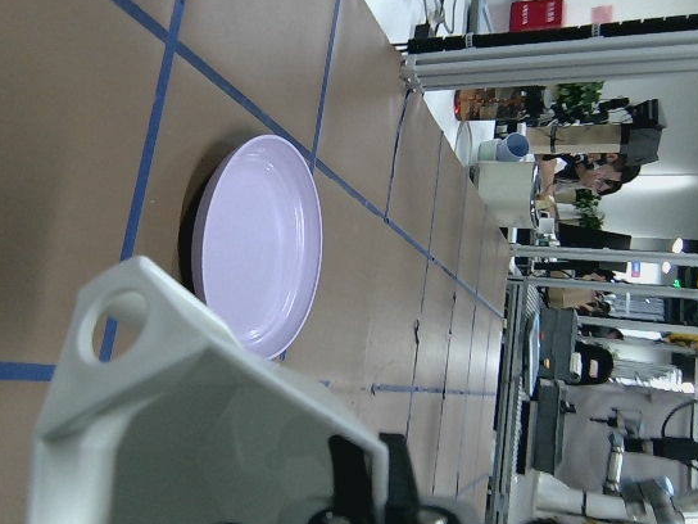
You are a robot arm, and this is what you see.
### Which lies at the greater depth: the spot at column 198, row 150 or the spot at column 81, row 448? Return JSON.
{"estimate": "spot at column 198, row 150"}

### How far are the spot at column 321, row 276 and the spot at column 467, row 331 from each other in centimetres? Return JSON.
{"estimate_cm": 80.3}

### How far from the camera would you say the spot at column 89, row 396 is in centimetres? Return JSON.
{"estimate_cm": 17.0}

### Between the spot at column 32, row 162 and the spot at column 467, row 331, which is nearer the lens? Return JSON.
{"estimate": "spot at column 32, row 162"}

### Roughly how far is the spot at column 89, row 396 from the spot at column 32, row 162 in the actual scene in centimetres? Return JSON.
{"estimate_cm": 21.2}

